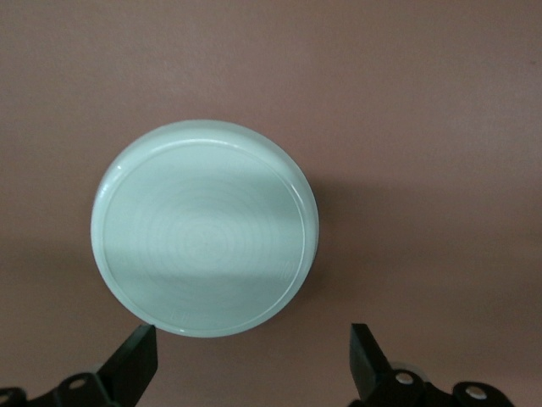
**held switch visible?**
nope

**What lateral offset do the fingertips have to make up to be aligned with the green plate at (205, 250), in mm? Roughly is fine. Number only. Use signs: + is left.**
+43

